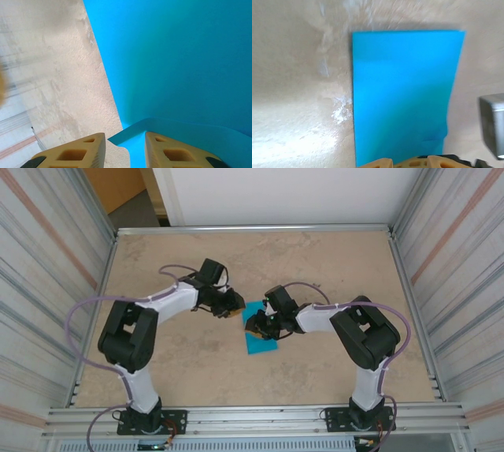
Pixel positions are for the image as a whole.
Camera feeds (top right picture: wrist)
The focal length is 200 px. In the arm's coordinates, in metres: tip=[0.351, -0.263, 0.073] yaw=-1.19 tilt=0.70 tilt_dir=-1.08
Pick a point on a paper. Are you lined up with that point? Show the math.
Paper: pixel (403, 92)
Going straight down, the gripper lands at: (352, 117)
Error right in the picture ≈ 0.042 m
Error up in the picture ≈ 0.007 m
Picture right, in the arm's axes = (cos(yaw), sin(yaw)) = (cos(-1.19), sin(-1.19)) = (0.372, -0.928)
Picture up, in the arm's axes = (-sin(yaw), cos(yaw)) = (0.928, 0.372)
Move = error right × picture right + error up × picture up = 0.042 × (0.372, -0.928) + 0.007 × (0.928, 0.372) = (0.022, -0.036) m
New position = tip + move = (0.351, -0.263) + (0.022, -0.036) = (0.373, -0.299) m
Distance to move = √(0.022² + (-0.036)²) = 0.042 m
Lined up (within 0.02 m)? 0.042 ≥ 0.02, so no
